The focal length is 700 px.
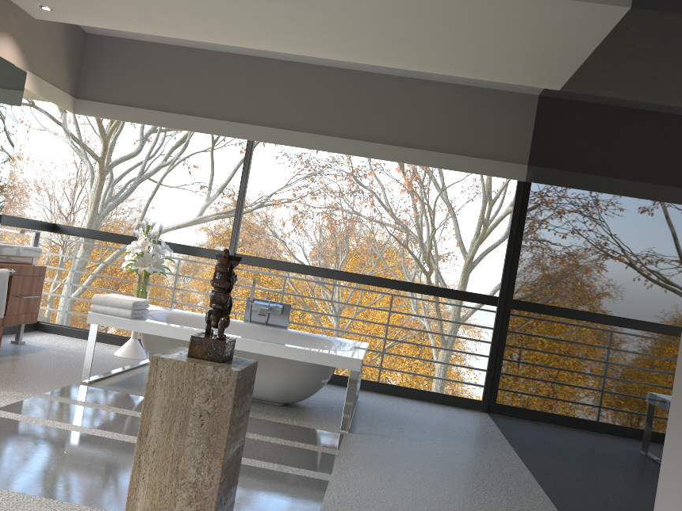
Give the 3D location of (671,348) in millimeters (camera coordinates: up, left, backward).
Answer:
(-346, -1230, -2641)

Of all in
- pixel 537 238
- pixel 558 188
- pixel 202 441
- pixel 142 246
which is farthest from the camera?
pixel 142 246

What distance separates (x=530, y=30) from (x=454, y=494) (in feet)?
9.45

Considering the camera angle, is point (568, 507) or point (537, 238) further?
point (537, 238)

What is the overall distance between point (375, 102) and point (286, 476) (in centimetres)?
413

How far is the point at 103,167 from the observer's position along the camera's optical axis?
62.5ft

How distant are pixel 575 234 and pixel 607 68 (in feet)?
3.32

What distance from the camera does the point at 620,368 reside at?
315 cm

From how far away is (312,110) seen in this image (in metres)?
6.75

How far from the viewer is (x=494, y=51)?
5.01 meters

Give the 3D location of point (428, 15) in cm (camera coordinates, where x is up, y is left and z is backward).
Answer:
(154, -56, -454)

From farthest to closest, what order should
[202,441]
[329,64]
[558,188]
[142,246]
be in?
[329,64]
[142,246]
[558,188]
[202,441]

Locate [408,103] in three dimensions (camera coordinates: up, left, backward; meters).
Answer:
(1.44, -0.64, -6.68)

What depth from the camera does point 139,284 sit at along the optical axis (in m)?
6.31

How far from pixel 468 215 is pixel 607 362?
17.5 feet

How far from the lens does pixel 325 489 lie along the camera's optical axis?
343 centimetres

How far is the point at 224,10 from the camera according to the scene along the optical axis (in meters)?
5.05

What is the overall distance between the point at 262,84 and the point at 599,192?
12.5 feet

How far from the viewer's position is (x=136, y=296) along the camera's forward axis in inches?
249

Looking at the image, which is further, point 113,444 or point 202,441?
point 113,444

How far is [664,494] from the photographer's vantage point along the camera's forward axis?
2483mm

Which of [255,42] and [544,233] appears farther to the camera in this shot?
[255,42]

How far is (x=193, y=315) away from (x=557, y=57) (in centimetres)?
353
